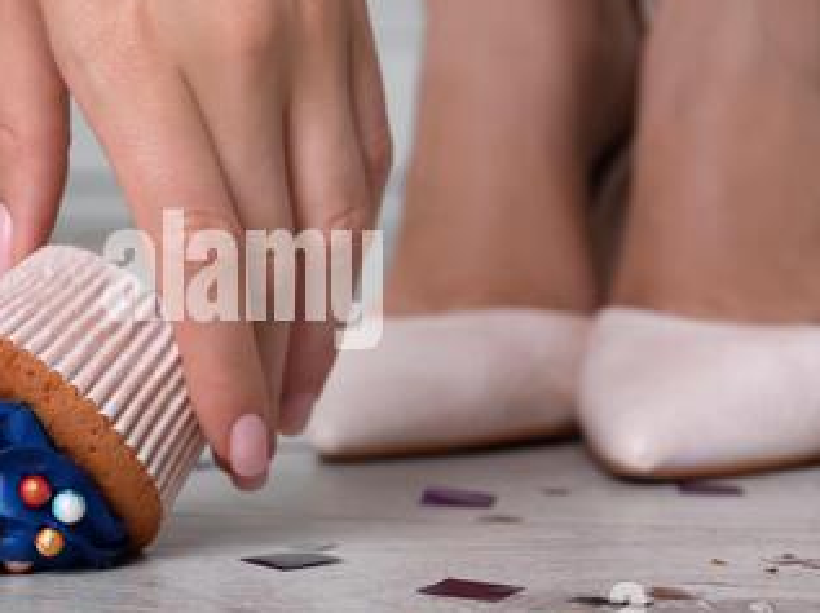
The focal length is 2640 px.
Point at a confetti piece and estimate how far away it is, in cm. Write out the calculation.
Position in the image: (293, 559)
Edge pixels: (241, 559), (340, 559)
Size in the image = 340 - 241 = 99 px
True size ~ 2.1 cm
Depth = focal length * true size / size in the image = 2640 * 2.1 / 99 = 56.0 cm
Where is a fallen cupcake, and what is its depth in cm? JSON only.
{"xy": [24, 430], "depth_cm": 54.7}
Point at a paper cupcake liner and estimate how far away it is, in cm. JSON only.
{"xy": [89, 363], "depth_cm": 55.7}
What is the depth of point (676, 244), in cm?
74.2
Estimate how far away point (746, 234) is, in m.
0.738
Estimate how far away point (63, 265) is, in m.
0.583
